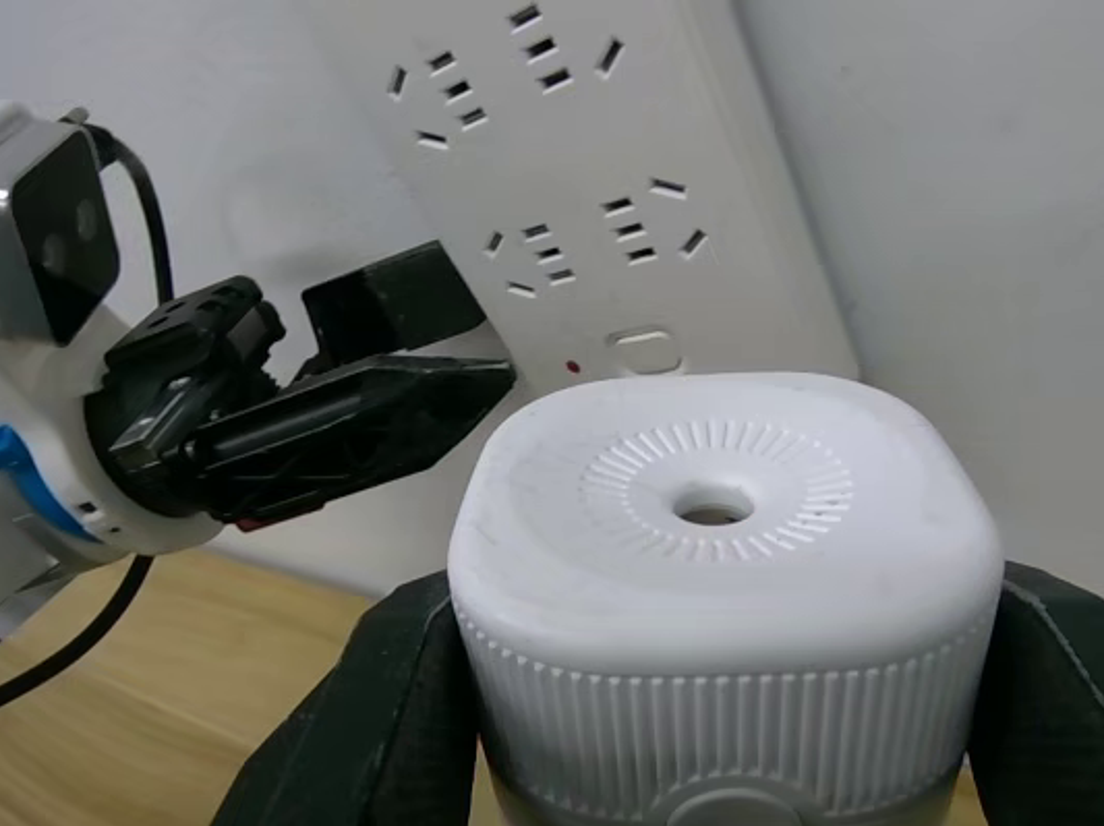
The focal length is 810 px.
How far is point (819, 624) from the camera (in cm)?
6.9
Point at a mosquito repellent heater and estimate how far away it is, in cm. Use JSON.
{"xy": [725, 568], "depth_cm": 7.6}
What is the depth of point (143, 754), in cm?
42.2
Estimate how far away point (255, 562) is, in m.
0.517
